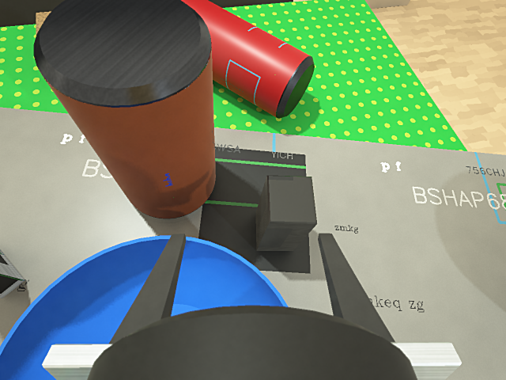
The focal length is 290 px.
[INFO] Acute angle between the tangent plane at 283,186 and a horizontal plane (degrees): 0 degrees
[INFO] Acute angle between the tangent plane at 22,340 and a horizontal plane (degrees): 75 degrees
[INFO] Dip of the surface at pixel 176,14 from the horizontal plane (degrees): 0 degrees
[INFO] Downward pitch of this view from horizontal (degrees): 64 degrees
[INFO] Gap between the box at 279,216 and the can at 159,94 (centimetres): 3.5 cm
